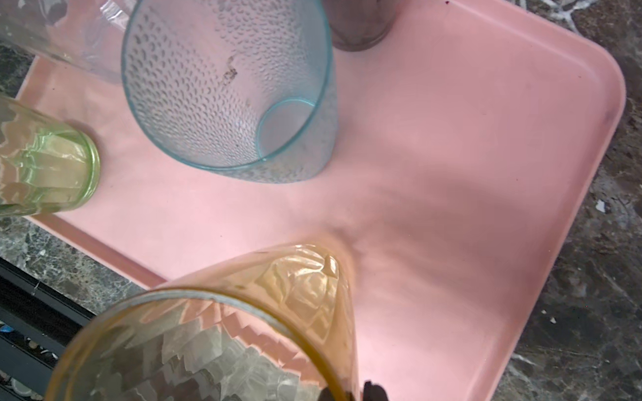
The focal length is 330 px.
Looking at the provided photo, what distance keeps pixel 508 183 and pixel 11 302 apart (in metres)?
0.374

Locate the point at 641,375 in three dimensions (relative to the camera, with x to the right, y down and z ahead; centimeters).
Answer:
(21.3, 10.8, 19.8)

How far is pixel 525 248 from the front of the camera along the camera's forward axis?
8.32 inches

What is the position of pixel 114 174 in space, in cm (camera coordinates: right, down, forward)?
(-15.0, -1.7, 25.9)

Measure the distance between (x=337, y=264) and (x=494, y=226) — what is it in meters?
0.109

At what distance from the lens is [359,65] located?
0.781 feet

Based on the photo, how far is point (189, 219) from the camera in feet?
0.815

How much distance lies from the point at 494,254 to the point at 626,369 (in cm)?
11.2

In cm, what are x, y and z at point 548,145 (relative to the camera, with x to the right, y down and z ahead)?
(15.5, -3.5, 21.4)

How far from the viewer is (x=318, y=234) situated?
0.234 meters

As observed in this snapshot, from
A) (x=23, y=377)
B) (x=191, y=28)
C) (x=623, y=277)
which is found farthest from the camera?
(x=23, y=377)

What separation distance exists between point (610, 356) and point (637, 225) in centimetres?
8.5

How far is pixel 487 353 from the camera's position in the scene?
210 mm

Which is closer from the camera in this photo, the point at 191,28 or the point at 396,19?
the point at 191,28

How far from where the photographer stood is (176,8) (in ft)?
0.470

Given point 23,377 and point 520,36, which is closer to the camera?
point 520,36

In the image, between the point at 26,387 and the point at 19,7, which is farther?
the point at 26,387

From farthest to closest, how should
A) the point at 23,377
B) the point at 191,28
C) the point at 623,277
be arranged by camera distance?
the point at 23,377 > the point at 623,277 > the point at 191,28

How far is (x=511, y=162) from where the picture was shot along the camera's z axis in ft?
0.713

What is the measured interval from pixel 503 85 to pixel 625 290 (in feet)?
0.500

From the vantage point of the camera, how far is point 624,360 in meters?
0.200

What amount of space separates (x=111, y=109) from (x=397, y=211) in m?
0.222

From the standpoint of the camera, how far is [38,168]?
0.704 ft
